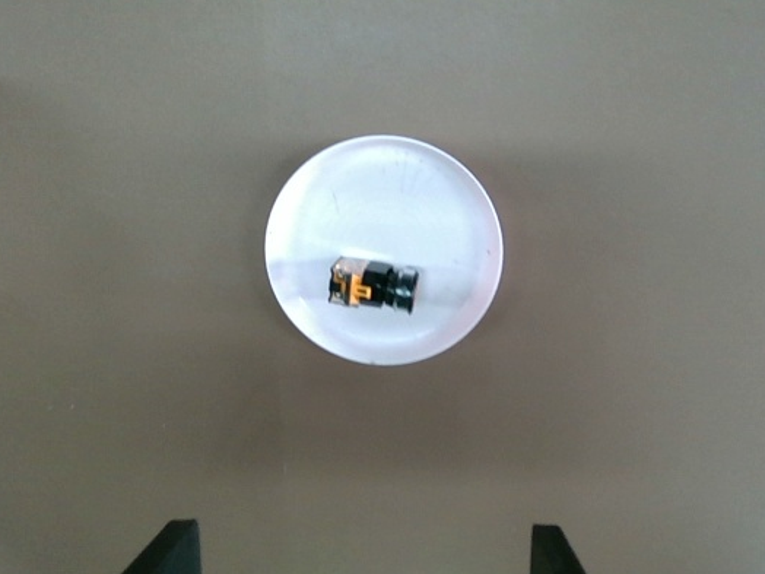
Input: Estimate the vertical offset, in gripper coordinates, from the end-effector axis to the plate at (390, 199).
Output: Up: 13.0 centimetres
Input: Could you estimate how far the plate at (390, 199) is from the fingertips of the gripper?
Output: Approximately 32.1 centimetres
